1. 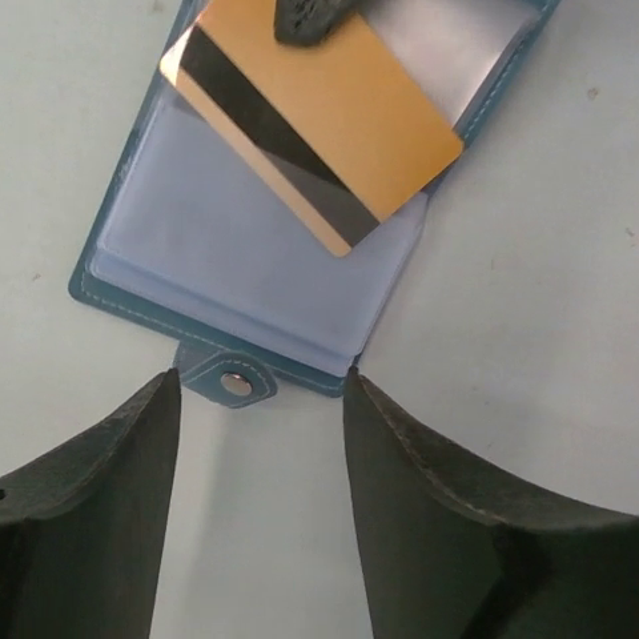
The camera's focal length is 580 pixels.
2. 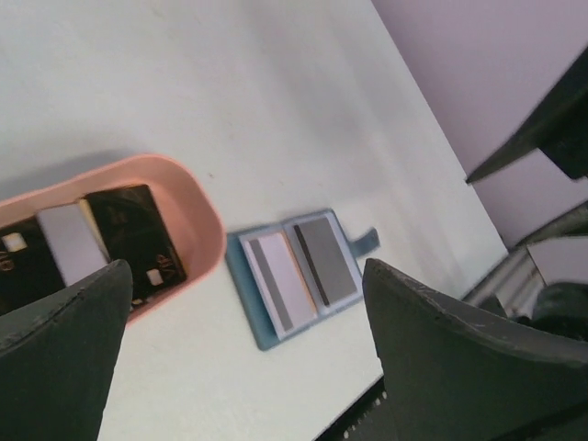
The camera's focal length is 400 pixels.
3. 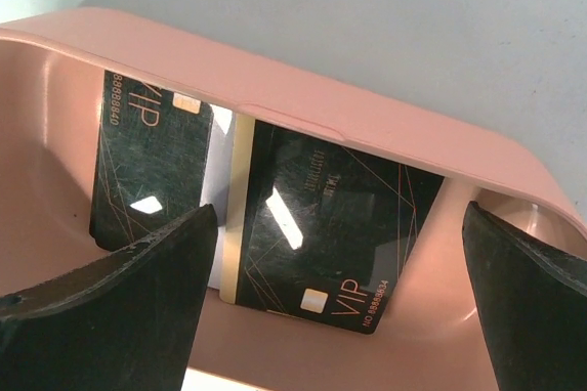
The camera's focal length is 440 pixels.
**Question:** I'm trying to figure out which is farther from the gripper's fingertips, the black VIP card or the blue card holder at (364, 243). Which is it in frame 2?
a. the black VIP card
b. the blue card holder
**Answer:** b

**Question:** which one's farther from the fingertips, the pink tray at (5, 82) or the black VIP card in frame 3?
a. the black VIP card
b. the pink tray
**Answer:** b

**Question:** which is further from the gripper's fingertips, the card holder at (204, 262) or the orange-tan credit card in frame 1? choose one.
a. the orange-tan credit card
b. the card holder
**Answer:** a

